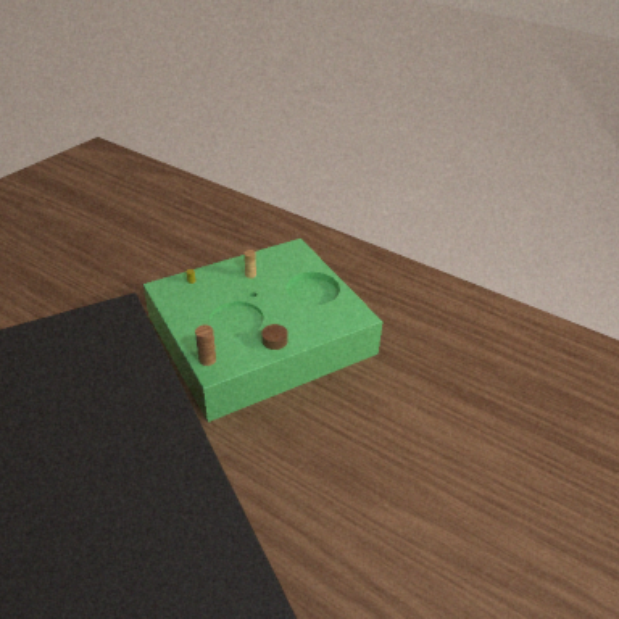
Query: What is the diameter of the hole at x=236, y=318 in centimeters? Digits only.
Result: 4.3
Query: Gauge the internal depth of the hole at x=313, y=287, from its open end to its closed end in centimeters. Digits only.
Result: 0.8
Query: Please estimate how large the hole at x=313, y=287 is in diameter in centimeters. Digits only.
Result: 4.5
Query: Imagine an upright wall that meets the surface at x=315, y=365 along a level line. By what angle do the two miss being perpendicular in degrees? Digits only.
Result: 90
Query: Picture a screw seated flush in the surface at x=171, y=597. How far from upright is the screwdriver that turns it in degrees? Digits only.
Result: 0
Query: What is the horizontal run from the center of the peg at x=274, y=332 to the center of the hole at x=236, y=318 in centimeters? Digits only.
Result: 4.0
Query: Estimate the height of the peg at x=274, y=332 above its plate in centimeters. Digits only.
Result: 0.9
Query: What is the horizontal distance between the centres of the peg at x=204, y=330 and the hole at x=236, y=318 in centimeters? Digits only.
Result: 4.9
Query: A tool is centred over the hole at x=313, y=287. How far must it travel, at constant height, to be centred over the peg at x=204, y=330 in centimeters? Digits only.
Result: 11.7
